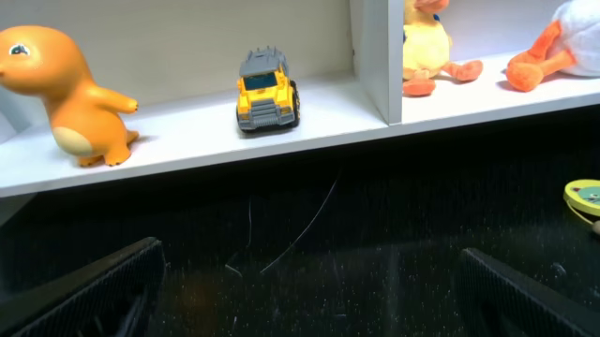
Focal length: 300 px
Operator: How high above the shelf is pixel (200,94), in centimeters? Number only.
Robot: 0.0
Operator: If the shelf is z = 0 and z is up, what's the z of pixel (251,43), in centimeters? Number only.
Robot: 5.9
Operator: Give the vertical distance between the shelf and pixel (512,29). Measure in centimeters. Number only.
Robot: 2.3
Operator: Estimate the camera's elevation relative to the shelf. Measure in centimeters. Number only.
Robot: 14.2
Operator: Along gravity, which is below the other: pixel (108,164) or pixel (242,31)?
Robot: pixel (108,164)
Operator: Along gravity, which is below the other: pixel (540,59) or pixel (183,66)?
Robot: pixel (540,59)
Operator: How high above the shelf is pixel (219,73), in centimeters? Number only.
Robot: 2.6
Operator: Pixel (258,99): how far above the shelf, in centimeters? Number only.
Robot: 3.9
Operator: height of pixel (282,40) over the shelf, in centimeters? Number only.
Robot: 5.4
